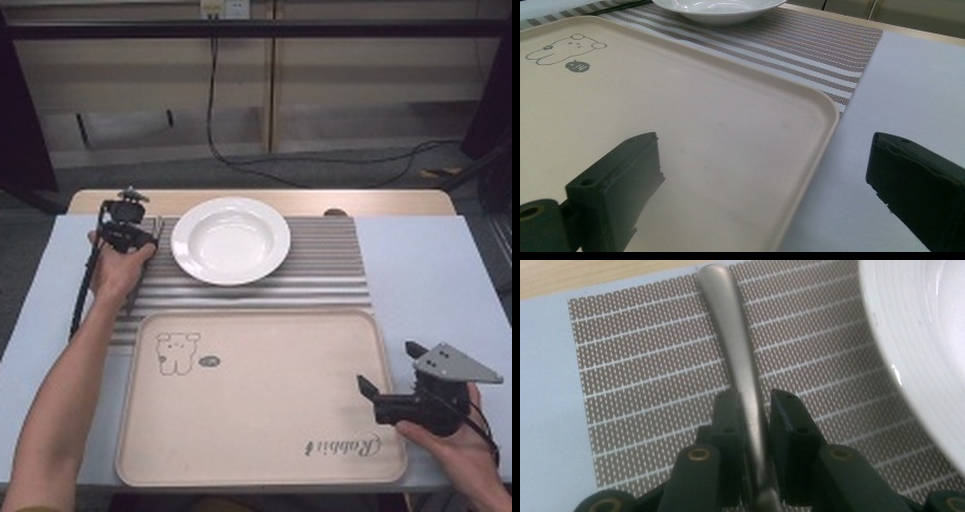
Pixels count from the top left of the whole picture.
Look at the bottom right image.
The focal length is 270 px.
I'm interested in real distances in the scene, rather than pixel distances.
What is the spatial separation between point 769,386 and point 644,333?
0.200ft

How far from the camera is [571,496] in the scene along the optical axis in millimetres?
96

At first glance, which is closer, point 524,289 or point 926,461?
point 926,461

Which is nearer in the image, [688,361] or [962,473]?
[962,473]

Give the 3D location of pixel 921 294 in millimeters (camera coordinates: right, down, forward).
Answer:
(67, -35, 106)

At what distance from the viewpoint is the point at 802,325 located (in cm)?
12.9

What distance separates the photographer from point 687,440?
0.107 meters

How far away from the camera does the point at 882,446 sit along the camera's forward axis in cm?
11.2

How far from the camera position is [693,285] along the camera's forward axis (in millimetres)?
131

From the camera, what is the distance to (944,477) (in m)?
0.110

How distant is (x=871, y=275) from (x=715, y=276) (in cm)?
6.6

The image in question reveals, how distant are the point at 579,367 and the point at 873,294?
0.119m

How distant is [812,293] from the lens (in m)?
0.136

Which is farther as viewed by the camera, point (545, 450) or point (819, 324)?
point (819, 324)

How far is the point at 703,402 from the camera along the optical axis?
0.369 ft

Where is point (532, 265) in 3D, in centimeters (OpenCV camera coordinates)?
(-11.0, -6.3, 13.7)
